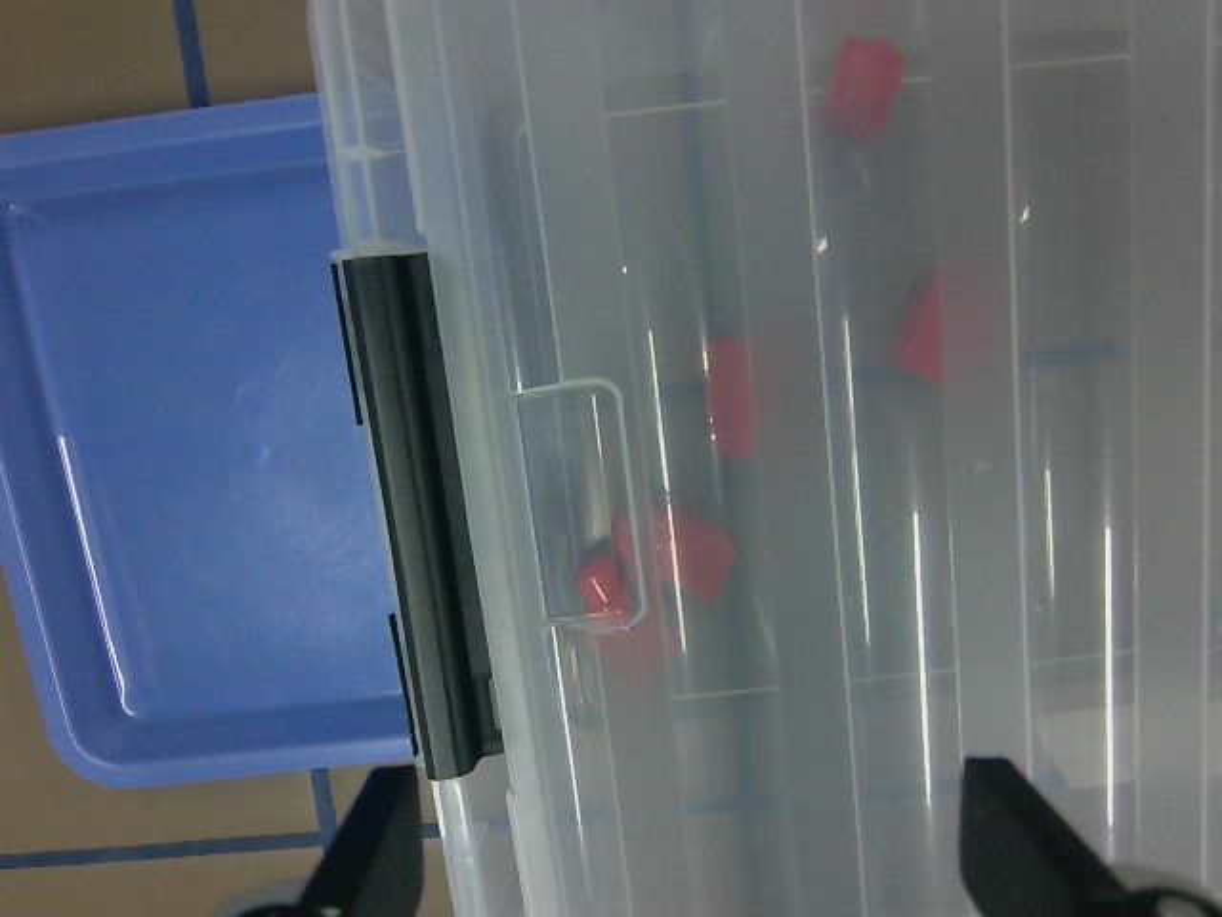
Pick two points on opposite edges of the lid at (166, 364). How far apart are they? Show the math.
Real span ~ 32.8 cm
Edge pixels: (132, 119), (224, 775)
Apparent span = sqrt((224 - 132)**2 + (775 - 119)**2) = 662 px
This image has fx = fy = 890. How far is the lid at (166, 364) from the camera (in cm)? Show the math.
Distance from the camera = focal length * real span / apparent span = 890 * 32.8 / 662 = 44.1 cm
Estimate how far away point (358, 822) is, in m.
0.125
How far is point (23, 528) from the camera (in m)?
0.437
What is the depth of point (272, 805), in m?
0.495
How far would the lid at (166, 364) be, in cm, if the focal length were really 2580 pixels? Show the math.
Distance from the camera = focal length * real span / apparent span = 2580 * 32.8 / 662 = 127.8 cm
